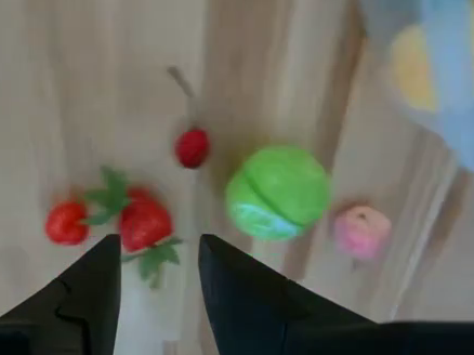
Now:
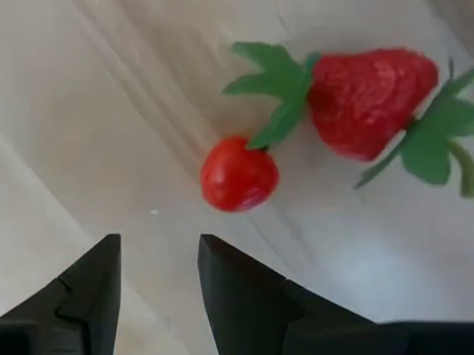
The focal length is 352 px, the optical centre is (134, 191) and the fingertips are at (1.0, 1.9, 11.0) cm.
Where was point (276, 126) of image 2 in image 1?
[97, 218]
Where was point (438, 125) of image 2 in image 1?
[160, 253]
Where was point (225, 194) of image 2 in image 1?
[54, 235]
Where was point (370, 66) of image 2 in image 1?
[150, 215]
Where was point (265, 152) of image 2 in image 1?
[86, 226]
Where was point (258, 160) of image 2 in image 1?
[80, 230]
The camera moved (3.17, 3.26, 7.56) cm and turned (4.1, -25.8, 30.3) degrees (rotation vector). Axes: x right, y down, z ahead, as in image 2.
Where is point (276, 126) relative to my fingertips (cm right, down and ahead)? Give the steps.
Match in image 1: (97, 218)
Lens distortion: small
Corrected for the turn = (97, 218) rotated by (-4.1, 25.8, -30.3) degrees = (281, 218)
Parallax in y = 218 - 126 = 92 px
Pixels from centre = 218 - 191 = 27 px
Depth = (focal length · move down - pixels from centre · move ahead) / parallax = (352 · 3.26 - 27 · 7.56) / 92 = (1147.52 - 204.12) / 92 = 943.4 / 92 = 10.3 cm
Right of the camera = (x - centre x) · depth / focal length = (276 - 134) · 10.3 / 352 = 4.2 cm
Down from the camera = (y - centre y) · depth / focal length = (126 - 191) · 10.3 / 352 = -1.9 cm
Offset = (right, down, depth) - fingertips = (4.2, -1.9, 10.3) - (1.0, 1.9, 11.0) = (3.2, -3.8, -0.7) cm
Is that point where the fingertips would close? no
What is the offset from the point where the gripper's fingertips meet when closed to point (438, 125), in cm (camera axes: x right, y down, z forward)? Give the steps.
Match in image 1: (160, 253)
Lens distortion: small
Corrected for the turn = (160, 253) rotated by (-4.1, 25.8, -30.3) degrees = (374, 219)
Parallax in y = 219 - 125 = 94 px
Pixels from centre = 219 - 191 = 28 px
Depth = (focal length · move down - pixels from centre · move ahead) / parallax = (352 · 3.26 - 28 · 7.56) / 94 = (1147.52 - 211.68) / 94 = 935.84 / 94 = 10.0 cm
Right of the camera ≈ 8.8 cm
Down from the camera ≈ -1.9 cm
Offset = (right, down, depth) - fingertips = (8.8, -1.9, 10.0) - (1.0, 1.9, 11.0) = (7.8, -3.8, -1.0) cm
Is that point where the fingertips would close? no
